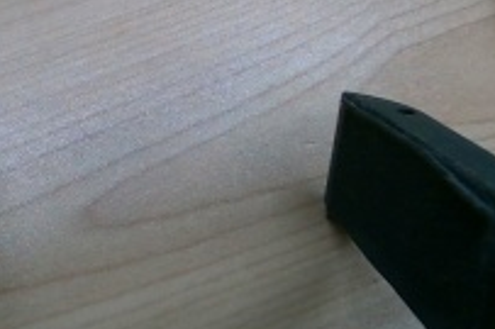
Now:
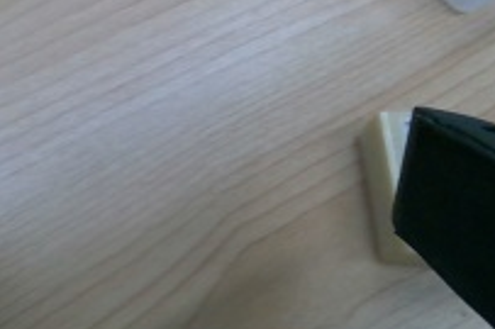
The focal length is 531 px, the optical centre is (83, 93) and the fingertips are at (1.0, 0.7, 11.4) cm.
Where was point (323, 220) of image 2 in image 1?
[478, 35]
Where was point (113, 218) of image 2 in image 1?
[266, 14]
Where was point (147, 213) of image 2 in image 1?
[301, 12]
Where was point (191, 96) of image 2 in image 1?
out of view
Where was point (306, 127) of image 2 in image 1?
out of view
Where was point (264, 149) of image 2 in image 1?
out of view
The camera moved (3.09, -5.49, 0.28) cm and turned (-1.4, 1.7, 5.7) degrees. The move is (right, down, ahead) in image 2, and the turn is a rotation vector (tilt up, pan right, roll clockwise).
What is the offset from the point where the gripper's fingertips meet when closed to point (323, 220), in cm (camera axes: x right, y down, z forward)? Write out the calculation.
Same point in image 1: (478, 35)
Lens distortion: small
Without the rotation = (478, 35) rotated by (1.4, -1.7, -5.7) degrees = (447, -14)
Shift in y = -14 − 220 = -234 px
Pixels from centre = -14 − 93 = -107 px
Depth = (focal length × move down − pixels from centre × move ahead) ÷ shift = (531 × (-5.49) − (-107) × 0.28) ÷ (-234) = (-2915.19 − (-29.96)) ÷ (-234) = -2885.23 ÷ (-234) = 12.3 cm
Right of the camera = (x − centre x) × depth ÷ focal length = (323 − 83) × 12.3 ÷ 531 = 5.6 cm
Down from the camera = (y − centre y) × depth ÷ focal length = (220 − 93) × 12.3 ÷ 531 = 2.9 cm
Offset = (right, down, depth) − fingertips = (5.6, 2.9, 12.3) − (1.0, 0.7, 11.4) = (4.6, 2.2, 0.9) cm
Would the fingertips close on that exact spot? no
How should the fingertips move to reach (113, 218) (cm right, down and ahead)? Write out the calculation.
Same point in image 1: (266, 14)
Lens distortion: small
Without the rotation = (266, 14) rotated by (1.4, -1.7, -5.7) degrees = (240, -15)
Shift in y = -15 − 218 = -233 px
Pixels from centre = -15 − 93 = -108 px
Depth = (focal length × move down − pixels from centre × move ahead) ÷ shift = (531 × (-5.49) − (-108) × 0.28) ÷ (-233) = (-2915.19 − (-30.24)) ÷ (-233) = -2884.95 ÷ (-233) = 12.4 cm
Right of the camera = (x − centre x) × depth ÷ focal length = (113 − 83) × 12.4 ÷ 531 = 0.7 cm
Down from the camera = (y − centre y) × depth ÷ focal length = (218 − 93) × 12.4 ÷ 531 = 2.9 cm
Offset = (right, down, depth) − fingertips = (0.7, 2.9, 12.4) − (1.0, 0.7, 11.4) = (-0.3, 2.2, 1.0) cm
Would the fingertips close on that exact spot? no
